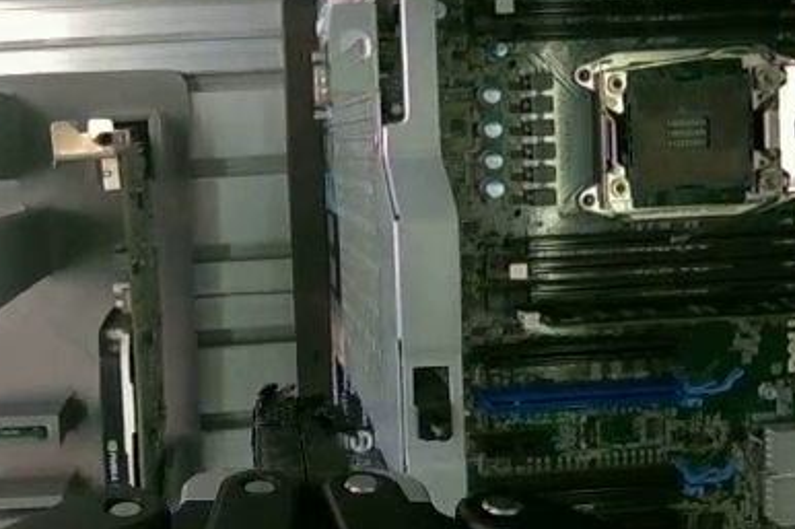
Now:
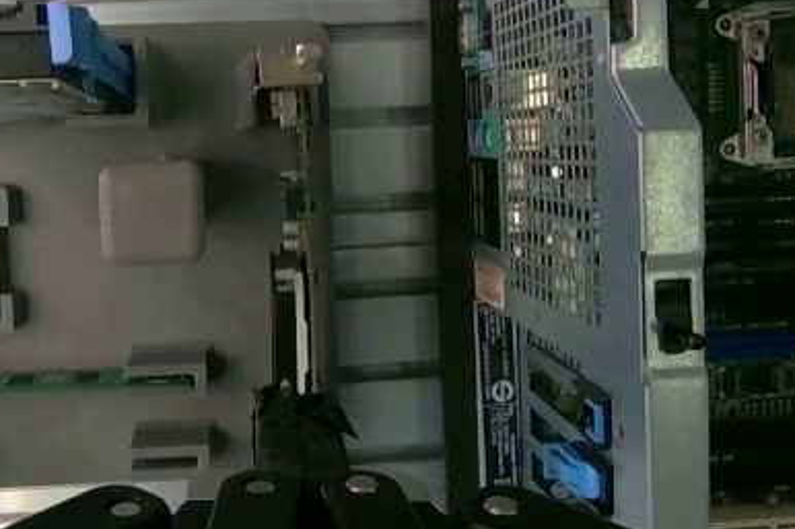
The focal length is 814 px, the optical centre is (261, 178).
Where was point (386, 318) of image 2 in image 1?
[253, 365]
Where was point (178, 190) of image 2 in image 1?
out of view
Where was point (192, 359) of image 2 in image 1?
[46, 409]
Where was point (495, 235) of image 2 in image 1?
[339, 292]
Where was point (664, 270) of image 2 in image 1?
[422, 358]
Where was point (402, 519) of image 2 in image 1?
on the gripper
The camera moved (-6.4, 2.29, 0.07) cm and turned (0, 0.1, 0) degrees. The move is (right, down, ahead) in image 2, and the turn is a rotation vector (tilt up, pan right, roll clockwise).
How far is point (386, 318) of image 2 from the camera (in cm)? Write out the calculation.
In image 1: (253, 365)
Lens distortion: small
Corrected for the turn = (253, 365) rotated by (0, -0.1, 0) degrees = (252, 365)
Disparity in x = 252 - 386 = -134 px
Pixels from centre = 252 - 261 = -9 px
Depth = (focal length * move right - pixels from centre * move ahead) / disparity = (814 * (-6.4) - (-9) * 0.07) / (-134) = (-5209.6 - (-0.63)) / (-134) = -5208.97 / (-134) = 38.9 cm
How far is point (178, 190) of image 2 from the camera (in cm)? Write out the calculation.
In image 1: out of view, so can't triangulate
Estimated depth: about 22.9 cm
